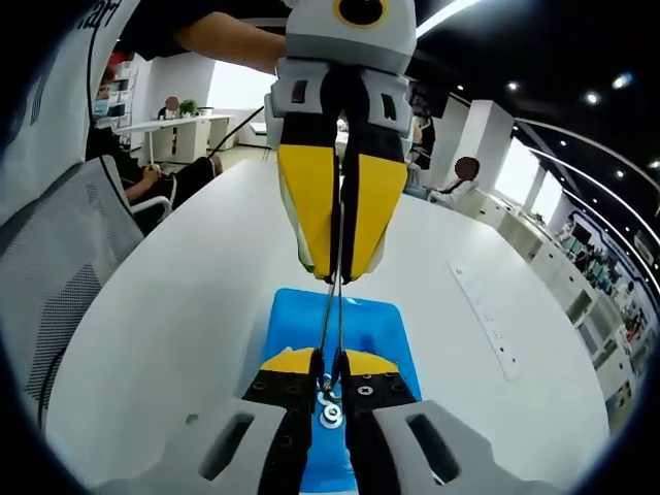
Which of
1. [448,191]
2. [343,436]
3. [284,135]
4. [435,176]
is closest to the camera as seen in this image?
[284,135]

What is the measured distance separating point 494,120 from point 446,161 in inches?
57.10

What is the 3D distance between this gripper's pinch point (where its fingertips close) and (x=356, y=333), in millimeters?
110

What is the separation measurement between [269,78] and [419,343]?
15.586 ft

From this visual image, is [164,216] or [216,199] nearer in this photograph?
[216,199]

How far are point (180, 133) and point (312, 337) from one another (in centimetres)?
364.9

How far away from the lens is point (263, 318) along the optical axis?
0.223 metres

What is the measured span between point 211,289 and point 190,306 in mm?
37

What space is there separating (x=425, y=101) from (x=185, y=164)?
3.343 m

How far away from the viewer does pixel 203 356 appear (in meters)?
0.163

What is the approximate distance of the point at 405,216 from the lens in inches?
23.97

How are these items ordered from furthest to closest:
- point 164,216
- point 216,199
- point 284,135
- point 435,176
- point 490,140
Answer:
point 435,176 → point 490,140 → point 164,216 → point 216,199 → point 284,135

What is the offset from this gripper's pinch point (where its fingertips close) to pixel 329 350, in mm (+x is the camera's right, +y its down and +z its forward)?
(-7, 40, 85)

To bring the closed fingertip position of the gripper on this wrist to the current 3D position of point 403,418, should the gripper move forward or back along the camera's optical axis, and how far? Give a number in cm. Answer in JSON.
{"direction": "back", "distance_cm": 7.6}

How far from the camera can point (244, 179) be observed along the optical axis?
53.9 centimetres

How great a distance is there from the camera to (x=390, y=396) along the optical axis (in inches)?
2.52

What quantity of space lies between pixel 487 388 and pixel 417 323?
147 millimetres

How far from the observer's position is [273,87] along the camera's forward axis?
0.277 feet

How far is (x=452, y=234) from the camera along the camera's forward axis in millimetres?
603

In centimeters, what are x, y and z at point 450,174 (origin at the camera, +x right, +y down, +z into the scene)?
(234.9, -154.4, 371.2)

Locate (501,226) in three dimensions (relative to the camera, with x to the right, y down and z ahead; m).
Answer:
(2.285, -0.346, 2.283)

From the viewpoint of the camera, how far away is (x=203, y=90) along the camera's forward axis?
118.36 inches

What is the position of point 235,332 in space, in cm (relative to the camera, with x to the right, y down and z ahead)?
(-10.0, 8.3, 19.7)

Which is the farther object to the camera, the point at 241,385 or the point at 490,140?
the point at 490,140

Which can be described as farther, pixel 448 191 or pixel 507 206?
pixel 507 206

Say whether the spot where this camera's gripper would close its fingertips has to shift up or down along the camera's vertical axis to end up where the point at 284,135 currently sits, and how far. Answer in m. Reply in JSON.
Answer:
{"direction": "up", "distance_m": 0.108}

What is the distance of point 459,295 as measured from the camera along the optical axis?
350 millimetres
